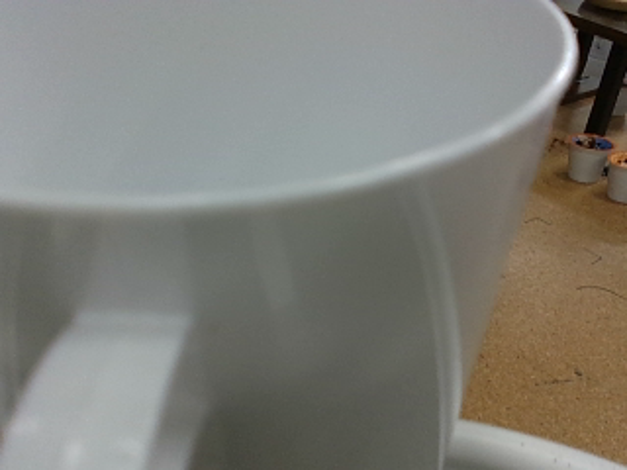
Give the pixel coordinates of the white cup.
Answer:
[294,216]

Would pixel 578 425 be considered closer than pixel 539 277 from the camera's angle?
Yes

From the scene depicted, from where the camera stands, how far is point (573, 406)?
16.30 inches

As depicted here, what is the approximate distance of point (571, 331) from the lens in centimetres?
48.0

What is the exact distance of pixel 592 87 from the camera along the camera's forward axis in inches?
38.31

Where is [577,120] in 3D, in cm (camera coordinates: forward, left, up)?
(87.4, -36.7, 16.5)

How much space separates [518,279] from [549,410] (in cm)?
15.1

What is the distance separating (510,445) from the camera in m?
0.156

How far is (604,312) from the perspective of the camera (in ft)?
1.645

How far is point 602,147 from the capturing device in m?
0.686

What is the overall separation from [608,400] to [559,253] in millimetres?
186

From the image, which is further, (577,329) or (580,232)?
(580,232)

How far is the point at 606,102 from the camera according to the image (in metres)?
0.759

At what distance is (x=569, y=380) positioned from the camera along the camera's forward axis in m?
0.434

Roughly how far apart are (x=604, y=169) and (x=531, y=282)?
0.827 feet

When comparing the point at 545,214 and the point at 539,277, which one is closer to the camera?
the point at 539,277

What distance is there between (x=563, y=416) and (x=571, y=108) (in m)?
0.633

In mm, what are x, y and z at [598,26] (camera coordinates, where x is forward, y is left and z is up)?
(724, -329, 249)
